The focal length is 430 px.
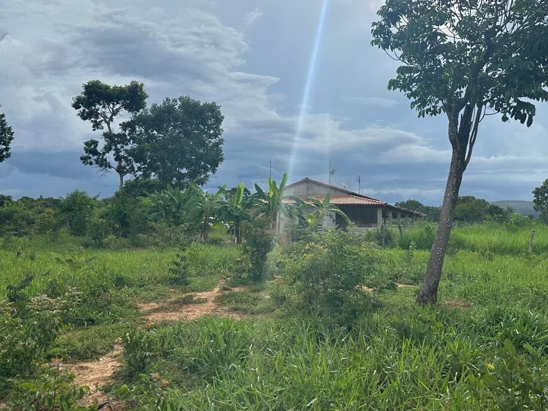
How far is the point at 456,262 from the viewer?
1232 centimetres

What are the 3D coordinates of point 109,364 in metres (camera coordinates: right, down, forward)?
(-2.03, 1.96, 5.50)

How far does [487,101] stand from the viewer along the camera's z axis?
21.7 ft

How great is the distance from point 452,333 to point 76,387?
4.08m

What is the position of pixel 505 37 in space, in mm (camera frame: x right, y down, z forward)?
(3644, -2637, 6529)

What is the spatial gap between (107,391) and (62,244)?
15.2 metres

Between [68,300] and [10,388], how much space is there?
1.06 metres

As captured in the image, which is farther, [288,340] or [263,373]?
[288,340]

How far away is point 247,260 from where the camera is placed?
1081 cm

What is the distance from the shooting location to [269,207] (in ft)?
62.7

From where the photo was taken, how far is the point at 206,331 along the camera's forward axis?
18.6 feet

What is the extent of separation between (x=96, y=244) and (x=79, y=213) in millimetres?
3987

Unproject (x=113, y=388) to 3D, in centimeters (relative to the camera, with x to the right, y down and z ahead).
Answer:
(-164, 186, 456)

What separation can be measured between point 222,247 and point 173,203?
21.8ft

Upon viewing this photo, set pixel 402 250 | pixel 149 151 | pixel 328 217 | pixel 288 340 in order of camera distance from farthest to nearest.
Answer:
pixel 149 151 > pixel 328 217 > pixel 402 250 > pixel 288 340

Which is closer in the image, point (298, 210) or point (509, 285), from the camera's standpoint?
point (509, 285)

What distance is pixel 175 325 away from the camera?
254 inches

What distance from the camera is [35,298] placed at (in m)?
4.92

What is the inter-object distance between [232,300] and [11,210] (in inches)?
718

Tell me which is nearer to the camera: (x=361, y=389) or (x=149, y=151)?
(x=361, y=389)

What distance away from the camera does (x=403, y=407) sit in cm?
370

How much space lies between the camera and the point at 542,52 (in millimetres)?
6140

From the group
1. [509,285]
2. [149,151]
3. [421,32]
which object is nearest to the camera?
[421,32]
